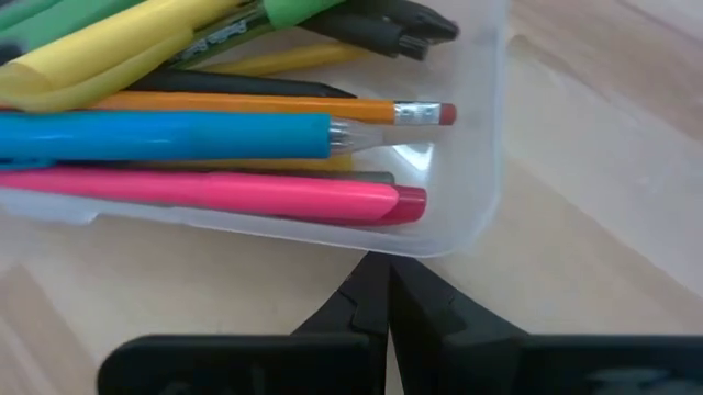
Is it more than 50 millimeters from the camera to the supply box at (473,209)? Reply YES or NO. YES
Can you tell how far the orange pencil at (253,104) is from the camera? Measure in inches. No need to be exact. Looks like 4 inches.
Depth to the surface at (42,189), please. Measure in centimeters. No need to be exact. It's 10 centimeters away.
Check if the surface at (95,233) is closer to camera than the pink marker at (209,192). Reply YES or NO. NO
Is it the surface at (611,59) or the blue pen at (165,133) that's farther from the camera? The surface at (611,59) is further.
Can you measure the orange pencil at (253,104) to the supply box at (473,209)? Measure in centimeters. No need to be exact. My estimate is 7 centimeters.
